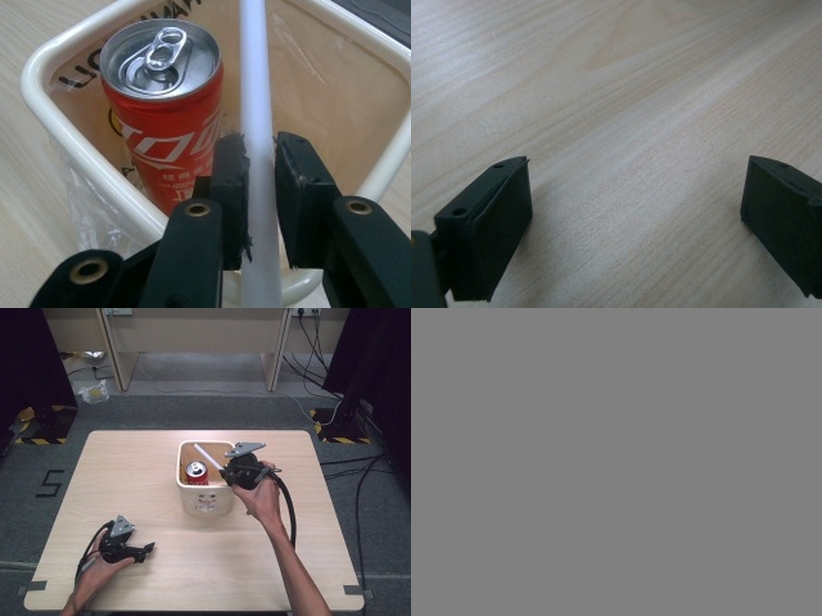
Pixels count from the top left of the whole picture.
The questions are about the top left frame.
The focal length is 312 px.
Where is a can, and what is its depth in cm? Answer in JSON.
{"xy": [166, 106], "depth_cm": 13.1}
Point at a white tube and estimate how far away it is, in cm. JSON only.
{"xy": [258, 106], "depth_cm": 10.9}
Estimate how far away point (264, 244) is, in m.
0.09
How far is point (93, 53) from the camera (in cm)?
16.5
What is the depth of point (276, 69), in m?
0.24
